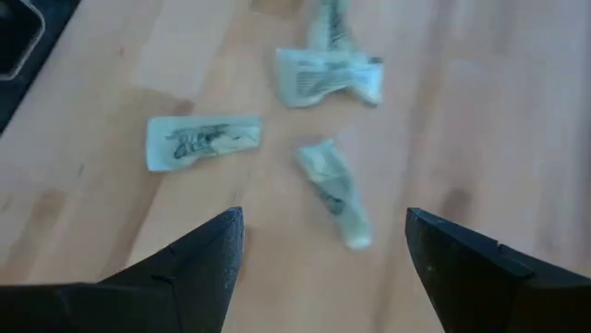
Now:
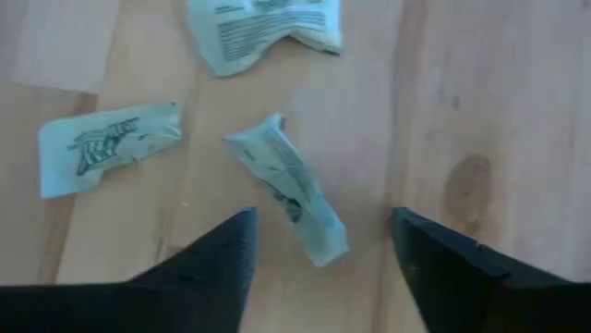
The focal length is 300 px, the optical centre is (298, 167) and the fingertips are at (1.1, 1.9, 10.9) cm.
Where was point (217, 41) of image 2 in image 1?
[294, 83]
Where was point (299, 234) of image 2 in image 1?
[338, 224]
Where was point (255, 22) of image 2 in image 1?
[323, 76]
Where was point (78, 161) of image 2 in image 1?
[175, 148]
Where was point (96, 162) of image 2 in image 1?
[192, 150]
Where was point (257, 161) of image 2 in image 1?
[315, 169]
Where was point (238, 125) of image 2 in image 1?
[300, 142]
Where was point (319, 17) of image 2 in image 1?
[367, 80]
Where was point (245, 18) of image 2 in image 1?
[316, 71]
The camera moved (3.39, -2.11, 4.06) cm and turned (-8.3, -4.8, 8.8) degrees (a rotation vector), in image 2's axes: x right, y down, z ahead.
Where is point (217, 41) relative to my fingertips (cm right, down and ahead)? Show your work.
Match in image 1: (294, 83)
Lens distortion: small
With the camera's turn undone = (294, 83) rotated by (8.3, 4.8, -8.8) degrees = (303, 34)
Shift in x = 303 - 217 = 86 px
Pixels from centre = 303 - 298 = 5 px
Depth = (focal length * move right - pixels from centre * move ahead) / shift = (300 * 3.39 - 5 * 4.06) / 86 = (1017 - 20.3) / 86 = 996.7 / 86 = 11.6 cm
Right of the camera = (x - centre x) * depth / focal length = (217 - 298) * 11.6 / 300 = -3.1 cm
Down from the camera = (y - centre y) * depth / focal length = (41 - 167) * 11.6 / 300 = -4.9 cm
From the fingertips = (right, down, depth) - fingertips = (-3.1, -4.9, 11.6) - (1.1, 1.9, 10.9) = (-4.2, -6.8, 0.7) cm
Between the fingers? no
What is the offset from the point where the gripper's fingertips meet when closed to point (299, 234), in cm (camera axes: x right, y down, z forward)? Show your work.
Match in image 1: (338, 224)
Lens distortion: small
With the camera's turn undone = (338, 224) rotated by (8.3, 4.8, -8.8) degrees = (368, 172)
Shift in x = 368 - 299 = 69 px
Pixels from centre = 368 - 298 = 70 px
Depth = (focal length * move right - pixels from centre * move ahead) / shift = (300 * 3.39 - 70 * 4.06) / 69 = (1017 - 284.2) / 69 = 732.8 / 69 = 10.6 cm
Right of the camera = (x - centre x) * depth / focal length = (299 - 298) * 10.6 / 300 = 0.0 cm
Down from the camera = (y - centre y) * depth / focal length = (234 - 167) * 10.6 / 300 = 2.4 cm
From the fingertips = (right, down, depth) - fingertips = (0.0, 2.4, 10.6) - (1.1, 1.9, 10.9) = (-1.1, 0.5, -0.3) cm
Between the fingers? yes
